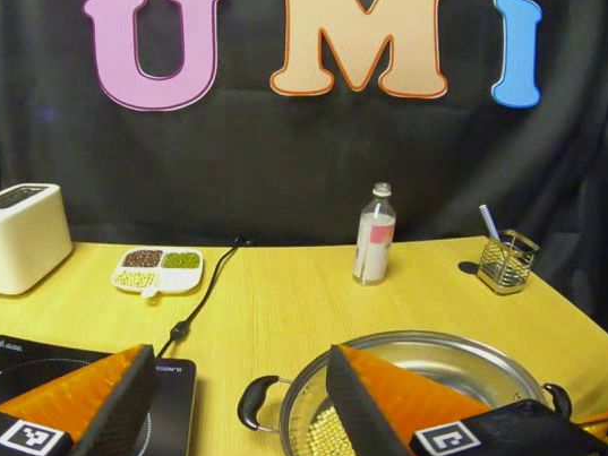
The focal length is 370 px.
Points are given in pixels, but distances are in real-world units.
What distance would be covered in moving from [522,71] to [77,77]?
37.30 inches

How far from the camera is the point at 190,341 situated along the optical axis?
1.469 ft

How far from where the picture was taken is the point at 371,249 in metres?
0.59

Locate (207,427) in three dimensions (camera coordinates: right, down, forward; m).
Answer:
(-0.088, 0.239, 0.315)

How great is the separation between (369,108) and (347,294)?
385 mm

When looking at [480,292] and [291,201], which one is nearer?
[480,292]

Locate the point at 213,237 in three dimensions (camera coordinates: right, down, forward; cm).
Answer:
(-19.1, 2.4, 75.3)

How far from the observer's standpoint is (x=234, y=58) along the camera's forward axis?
0.58 m

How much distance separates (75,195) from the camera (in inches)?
27.26

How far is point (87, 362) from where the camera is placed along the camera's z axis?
309 mm

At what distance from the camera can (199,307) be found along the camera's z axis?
1.700 feet

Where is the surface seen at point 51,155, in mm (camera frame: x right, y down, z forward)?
(-556, -174, 646)

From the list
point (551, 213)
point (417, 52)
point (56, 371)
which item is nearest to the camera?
point (56, 371)

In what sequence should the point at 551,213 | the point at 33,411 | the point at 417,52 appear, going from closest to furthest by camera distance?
the point at 33,411 < the point at 417,52 < the point at 551,213

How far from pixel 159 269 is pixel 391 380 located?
0.54m

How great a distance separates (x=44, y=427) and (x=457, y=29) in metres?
0.80

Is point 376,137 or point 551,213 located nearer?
point 376,137

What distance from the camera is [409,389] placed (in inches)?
4.53

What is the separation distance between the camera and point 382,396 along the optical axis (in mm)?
112

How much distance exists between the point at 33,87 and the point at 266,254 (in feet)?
2.17

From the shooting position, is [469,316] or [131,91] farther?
[131,91]

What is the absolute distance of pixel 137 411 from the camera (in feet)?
0.36

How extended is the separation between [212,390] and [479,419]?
0.36 meters
